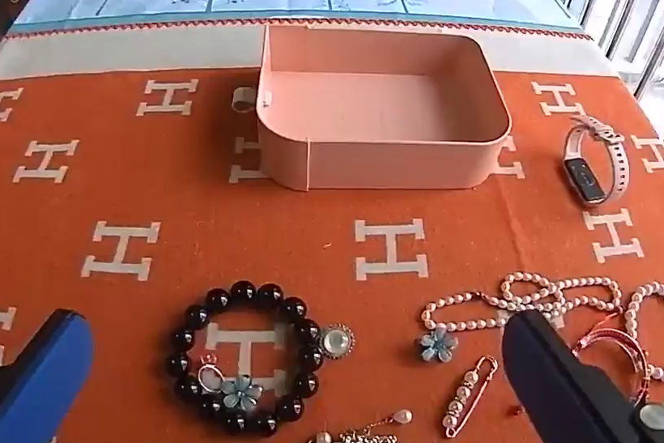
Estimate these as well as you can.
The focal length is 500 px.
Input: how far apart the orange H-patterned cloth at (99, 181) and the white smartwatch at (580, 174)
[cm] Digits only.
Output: 36.6
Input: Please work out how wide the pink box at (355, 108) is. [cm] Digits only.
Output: 19.4
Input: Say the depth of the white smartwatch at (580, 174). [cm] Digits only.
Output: 34.5
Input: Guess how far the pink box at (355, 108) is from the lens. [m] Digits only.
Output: 0.396
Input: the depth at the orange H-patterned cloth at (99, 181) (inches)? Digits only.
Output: 13.6
